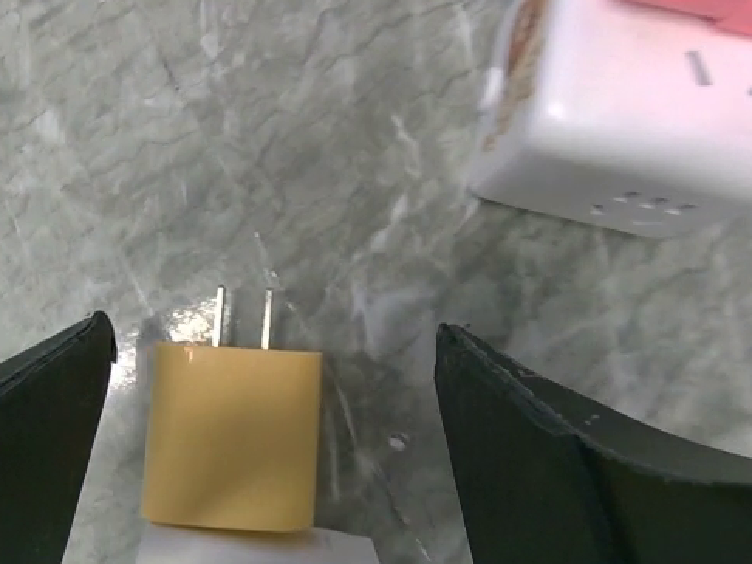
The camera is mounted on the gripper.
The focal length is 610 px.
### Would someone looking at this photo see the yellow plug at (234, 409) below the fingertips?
Yes.

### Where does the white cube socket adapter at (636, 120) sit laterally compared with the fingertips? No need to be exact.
Right: 7 centimetres.

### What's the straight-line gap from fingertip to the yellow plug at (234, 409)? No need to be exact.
2 centimetres.

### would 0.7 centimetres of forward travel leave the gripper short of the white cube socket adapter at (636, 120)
Yes.

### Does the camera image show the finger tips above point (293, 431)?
Yes.

